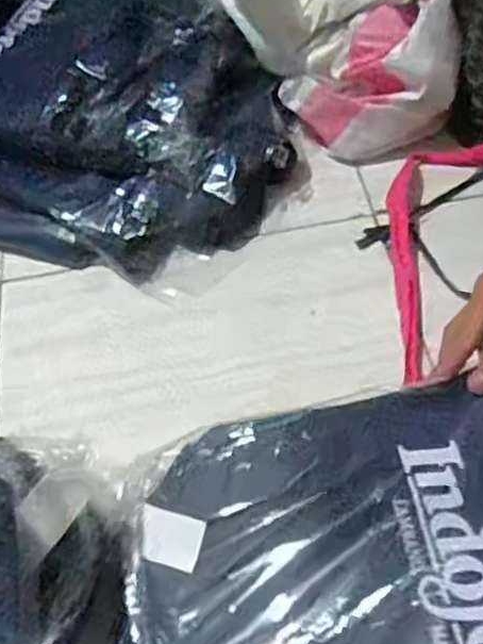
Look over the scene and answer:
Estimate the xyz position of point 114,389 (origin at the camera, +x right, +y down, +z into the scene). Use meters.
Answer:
(-0.114, 0.063, 0.672)

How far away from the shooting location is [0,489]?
469 millimetres

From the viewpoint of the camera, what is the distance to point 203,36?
0.79 meters

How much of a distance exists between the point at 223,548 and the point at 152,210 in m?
0.37

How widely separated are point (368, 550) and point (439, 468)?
0.07 meters

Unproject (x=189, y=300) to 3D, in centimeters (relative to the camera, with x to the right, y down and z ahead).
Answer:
(-4.8, -2.0, 71.7)

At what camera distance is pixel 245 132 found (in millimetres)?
751

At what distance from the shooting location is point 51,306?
2.409 ft

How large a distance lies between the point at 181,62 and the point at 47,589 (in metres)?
0.52

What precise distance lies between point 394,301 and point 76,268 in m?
0.33

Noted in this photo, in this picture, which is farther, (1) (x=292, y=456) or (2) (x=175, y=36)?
(2) (x=175, y=36)

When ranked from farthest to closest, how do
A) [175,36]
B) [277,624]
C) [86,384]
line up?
[175,36]
[86,384]
[277,624]

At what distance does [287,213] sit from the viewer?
772 mm

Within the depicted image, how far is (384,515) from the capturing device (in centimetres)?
46.6

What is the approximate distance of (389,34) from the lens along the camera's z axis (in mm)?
730

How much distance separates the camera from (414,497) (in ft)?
1.54

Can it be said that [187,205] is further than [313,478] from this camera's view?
Yes

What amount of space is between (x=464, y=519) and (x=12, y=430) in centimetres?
39.5

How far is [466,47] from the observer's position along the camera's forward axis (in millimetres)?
736

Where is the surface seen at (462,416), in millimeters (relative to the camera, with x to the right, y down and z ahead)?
(154, 66, 478)

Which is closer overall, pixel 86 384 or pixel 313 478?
pixel 313 478

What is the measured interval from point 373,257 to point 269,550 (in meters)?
0.36

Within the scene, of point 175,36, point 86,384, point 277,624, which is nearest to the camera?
point 277,624
